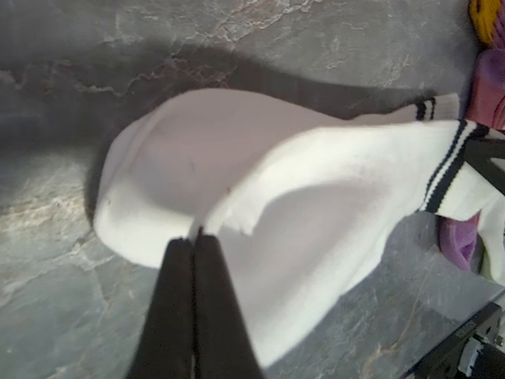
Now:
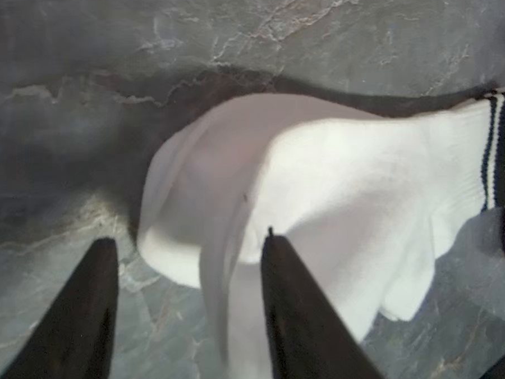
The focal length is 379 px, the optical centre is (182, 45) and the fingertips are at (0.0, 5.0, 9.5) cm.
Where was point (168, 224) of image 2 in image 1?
[124, 207]
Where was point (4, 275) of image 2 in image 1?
out of view
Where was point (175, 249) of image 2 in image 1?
[132, 230]
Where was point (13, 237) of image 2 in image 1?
out of view
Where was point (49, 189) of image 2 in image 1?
[9, 169]
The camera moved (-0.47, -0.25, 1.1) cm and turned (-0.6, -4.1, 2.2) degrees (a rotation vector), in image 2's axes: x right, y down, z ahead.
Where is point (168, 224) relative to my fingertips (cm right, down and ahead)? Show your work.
Match in image 1: (124, 207)
Lens distortion: small
Without the rotation = (124, 207) rotated by (0.6, 4.1, -2.2) degrees = (158, 203)
Shift in y = 203 − 224 = -21 px
Pixels from centre = 203 − 45 = 158 px
Depth = (focal length × move down − pixels from centre × move ahead) ÷ shift = (379 × (-0.25) − 158 × 1.1) ÷ (-21) = (-94.75 − 173.8) ÷ (-21) = -268.55 ÷ (-21) = 12.8 cm
Right of the camera ≈ -0.5 cm
Down from the camera ≈ 5.7 cm
Offset = (right, down, depth) − fingertips = (-0.5, 5.7, 12.8) − (0.0, 5.0, 9.5) = (-0.5, 0.7, 3.3) cm
Would the fingertips close on that exact spot? no
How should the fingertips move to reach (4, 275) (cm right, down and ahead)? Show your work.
Match in image 1: out of view, so can't triangulate
Estimated depth ≈ 10.5 cm
Right of the camera ≈ -4.9 cm
Down from the camera ≈ 6.0 cm
Offset = (right, down, depth) − fingertips = (-4.9, 6.0, 10.5) − (0.0, 5.0, 9.5) = (-4.9, 1.0, 1.0) cm
Would the fingertips close on that exact spot? maybe
